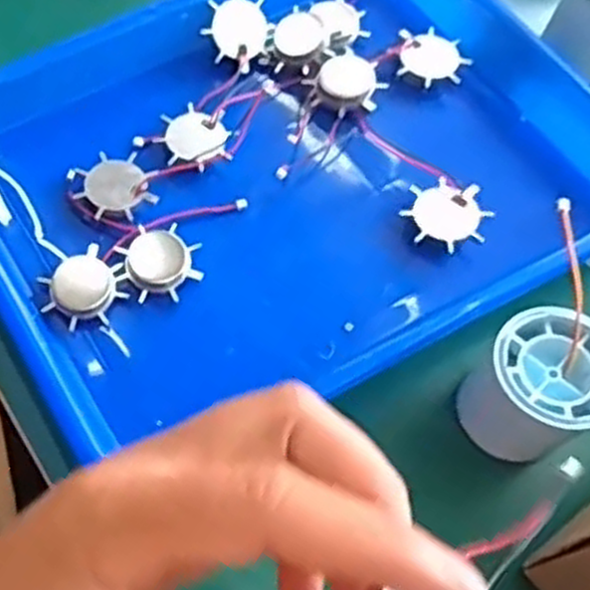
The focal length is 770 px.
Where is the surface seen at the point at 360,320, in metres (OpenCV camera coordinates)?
(0.030, 0.014, 0.399)

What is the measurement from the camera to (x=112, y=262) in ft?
1.279

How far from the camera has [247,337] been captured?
1.250ft

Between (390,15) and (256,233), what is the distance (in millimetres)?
172

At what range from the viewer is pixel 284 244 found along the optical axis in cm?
41.6

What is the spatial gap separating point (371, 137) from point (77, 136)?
16.6cm

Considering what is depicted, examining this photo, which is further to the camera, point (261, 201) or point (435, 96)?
point (435, 96)

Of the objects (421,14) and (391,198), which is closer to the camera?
(391,198)

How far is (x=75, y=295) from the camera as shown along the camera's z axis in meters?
0.373

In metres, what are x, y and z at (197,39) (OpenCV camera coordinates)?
(-0.059, -0.146, 0.462)

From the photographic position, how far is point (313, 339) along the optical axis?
1.273 feet

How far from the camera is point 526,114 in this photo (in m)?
0.481

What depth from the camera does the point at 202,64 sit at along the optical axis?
465 mm

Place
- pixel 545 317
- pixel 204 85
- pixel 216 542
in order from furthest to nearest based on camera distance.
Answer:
pixel 204 85 > pixel 545 317 > pixel 216 542

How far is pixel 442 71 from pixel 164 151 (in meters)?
0.166

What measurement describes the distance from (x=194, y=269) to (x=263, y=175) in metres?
0.073

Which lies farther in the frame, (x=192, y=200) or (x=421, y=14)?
(x=421, y=14)

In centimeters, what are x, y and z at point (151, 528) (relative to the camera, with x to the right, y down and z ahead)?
(-3.1, 5.1, 16.1)

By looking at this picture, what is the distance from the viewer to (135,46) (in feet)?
1.489

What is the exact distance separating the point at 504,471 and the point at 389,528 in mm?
249

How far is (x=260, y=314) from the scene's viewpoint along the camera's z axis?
1.276ft

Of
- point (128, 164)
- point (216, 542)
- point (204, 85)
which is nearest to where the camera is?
point (216, 542)

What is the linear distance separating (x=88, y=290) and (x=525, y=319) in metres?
0.202
